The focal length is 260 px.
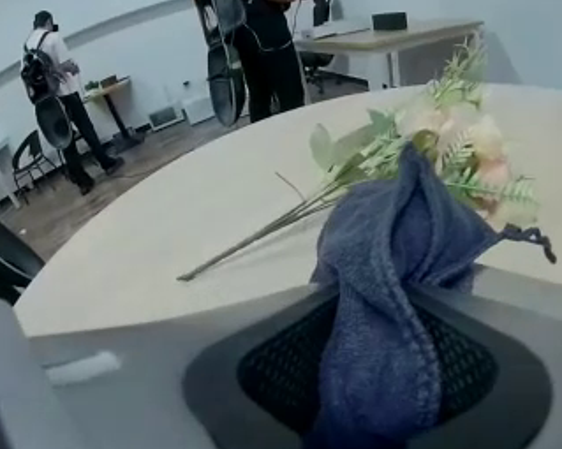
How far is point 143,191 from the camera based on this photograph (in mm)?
411

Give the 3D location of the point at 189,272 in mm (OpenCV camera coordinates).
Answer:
(-81, 43, 251)

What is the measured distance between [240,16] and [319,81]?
2.471 meters

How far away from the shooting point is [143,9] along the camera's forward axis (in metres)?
2.528

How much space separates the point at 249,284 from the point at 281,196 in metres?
0.111

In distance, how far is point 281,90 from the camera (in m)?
1.423

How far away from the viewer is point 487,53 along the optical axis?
1.162 m

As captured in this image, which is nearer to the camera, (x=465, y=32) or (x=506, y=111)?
(x=506, y=111)

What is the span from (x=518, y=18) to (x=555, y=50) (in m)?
0.317

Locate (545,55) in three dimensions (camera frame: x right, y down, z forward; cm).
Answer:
(149.6, -92.4, 80.8)

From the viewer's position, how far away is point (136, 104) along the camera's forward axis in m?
3.145

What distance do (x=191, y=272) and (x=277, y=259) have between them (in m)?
0.079

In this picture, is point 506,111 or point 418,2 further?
point 418,2

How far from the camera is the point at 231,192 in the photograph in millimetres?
336

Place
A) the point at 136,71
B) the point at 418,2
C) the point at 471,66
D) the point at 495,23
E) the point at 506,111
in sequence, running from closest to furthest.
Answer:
1. the point at 471,66
2. the point at 506,111
3. the point at 495,23
4. the point at 418,2
5. the point at 136,71

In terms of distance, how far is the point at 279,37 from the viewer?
1.204 meters

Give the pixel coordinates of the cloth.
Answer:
[399, 247]

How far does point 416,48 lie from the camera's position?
1.700m
